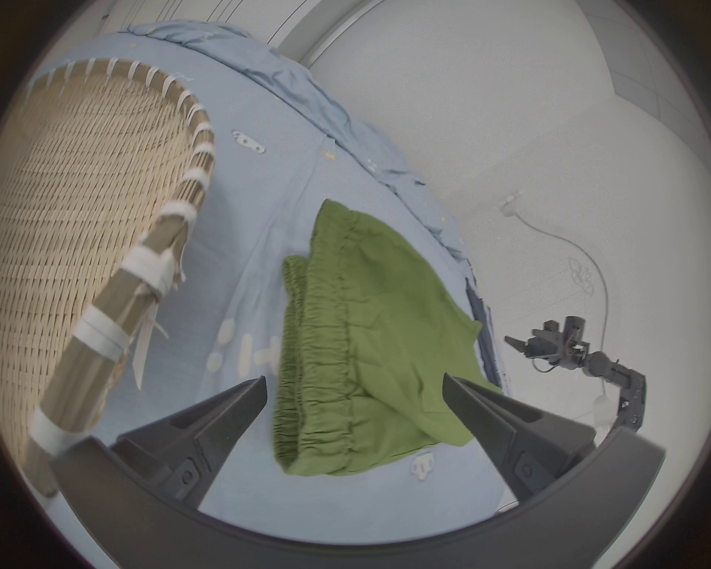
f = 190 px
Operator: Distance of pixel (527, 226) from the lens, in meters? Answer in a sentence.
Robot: Looking through the camera, pixel (527, 226) is about 0.883 m away.
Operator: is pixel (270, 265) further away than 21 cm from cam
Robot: no
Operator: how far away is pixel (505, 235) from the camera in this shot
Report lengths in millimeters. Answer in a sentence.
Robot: In camera coordinates, pixel (505, 235) has a depth of 981 mm.
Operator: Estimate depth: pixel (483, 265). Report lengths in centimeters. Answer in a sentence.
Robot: Pixel (483, 265) is at a depth of 104.1 cm.
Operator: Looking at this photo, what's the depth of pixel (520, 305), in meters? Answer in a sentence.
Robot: The camera is separated from pixel (520, 305) by 0.794 m.
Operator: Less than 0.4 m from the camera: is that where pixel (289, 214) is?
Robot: yes
